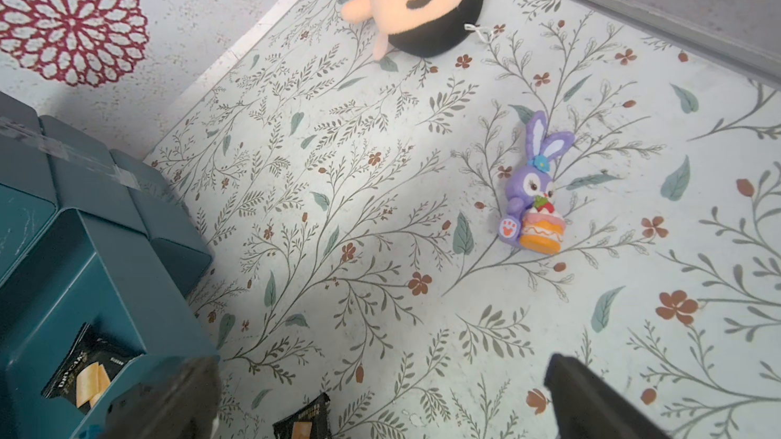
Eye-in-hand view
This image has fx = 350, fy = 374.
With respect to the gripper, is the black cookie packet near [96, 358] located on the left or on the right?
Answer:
Left
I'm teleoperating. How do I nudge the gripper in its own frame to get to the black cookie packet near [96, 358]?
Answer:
Left by 229 millimetres, down by 158 millimetres and forward by 127 millimetres
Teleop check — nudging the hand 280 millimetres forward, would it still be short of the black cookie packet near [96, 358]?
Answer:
No
